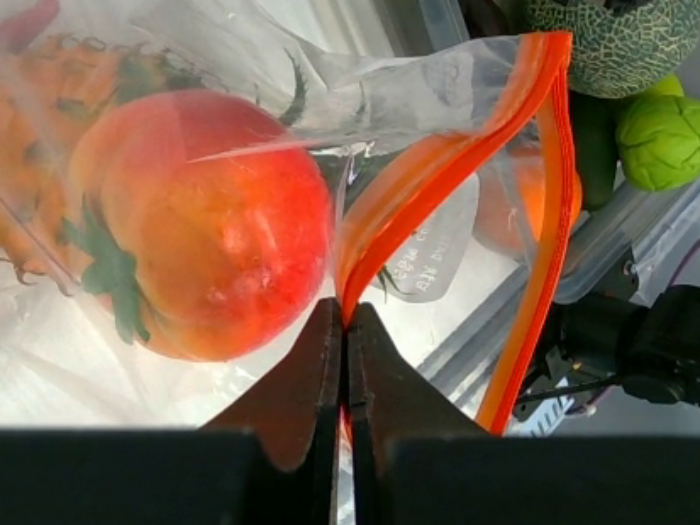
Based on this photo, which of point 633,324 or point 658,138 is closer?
point 658,138

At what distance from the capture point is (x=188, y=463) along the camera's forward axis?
34mm

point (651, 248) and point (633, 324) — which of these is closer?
point (633, 324)

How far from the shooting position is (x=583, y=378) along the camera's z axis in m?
0.587

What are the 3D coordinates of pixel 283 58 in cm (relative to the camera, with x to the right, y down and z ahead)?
(-3.8, -11.8, 37.4)

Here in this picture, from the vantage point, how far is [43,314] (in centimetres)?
32.8

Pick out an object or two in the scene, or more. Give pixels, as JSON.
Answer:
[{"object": "zipper", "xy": [555, 190]}]

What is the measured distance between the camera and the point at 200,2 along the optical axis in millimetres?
345

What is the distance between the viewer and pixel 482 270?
51.7cm

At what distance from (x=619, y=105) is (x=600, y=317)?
17.6 centimetres

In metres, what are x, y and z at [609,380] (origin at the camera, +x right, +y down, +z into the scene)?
(0.212, 0.096, 0.542)

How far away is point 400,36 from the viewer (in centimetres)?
42.8

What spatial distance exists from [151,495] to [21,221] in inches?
11.15

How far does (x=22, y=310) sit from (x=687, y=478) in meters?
0.333

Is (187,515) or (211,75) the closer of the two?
(187,515)

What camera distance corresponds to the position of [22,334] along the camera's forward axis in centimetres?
32.5

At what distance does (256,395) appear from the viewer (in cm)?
9.2
